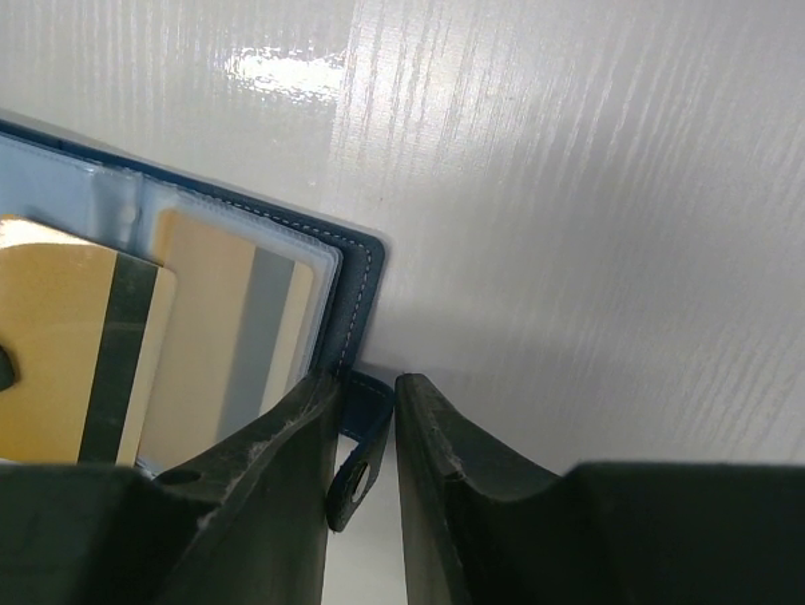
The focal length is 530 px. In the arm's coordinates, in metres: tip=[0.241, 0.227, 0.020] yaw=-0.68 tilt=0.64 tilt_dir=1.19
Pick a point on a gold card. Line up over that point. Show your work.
Gold card: pixel (78, 308)
Where the gripper would land: (368, 376)
Error right in the image ≈ -0.089 m
Error up in the image ≈ 0.017 m
Image right, in the arm's axes = (cos(yaw), sin(yaw)) = (cos(-0.68), sin(-0.68)) = (0.778, -0.629)
Image up, in the arm's axes = (-sin(yaw), cos(yaw)) = (0.629, 0.778)
Move = error right · image right + error up · image up = -0.089 · (0.778, -0.629) + 0.017 · (0.629, 0.778) = (-0.059, 0.069) m
Target = tip + move = (0.241, 0.227) + (-0.059, 0.069) = (0.182, 0.296) m
Length of the move = √((-0.059)² + 0.069²) = 0.091 m
Lined up to begin with (within 0.02 m)? 0.091 ≥ 0.02, so no
